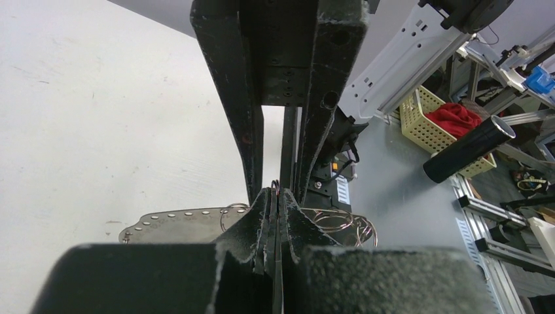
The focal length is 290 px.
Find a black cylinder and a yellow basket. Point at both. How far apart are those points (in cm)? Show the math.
Black cylinder: pixel (492, 133), depth ≈ 65.0 cm
Yellow basket: pixel (421, 130), depth ≈ 81.8 cm
Difference in the image plane ≈ 8.7 cm
Depth difference = 81.8 - 65.0 = 16.8 cm
Distance = √(difference in the image plane² + depth difference²) = √(8.7² + 16.8²) = 18.9 cm
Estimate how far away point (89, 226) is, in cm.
34.9
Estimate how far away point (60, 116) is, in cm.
41.6
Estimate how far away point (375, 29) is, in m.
0.683
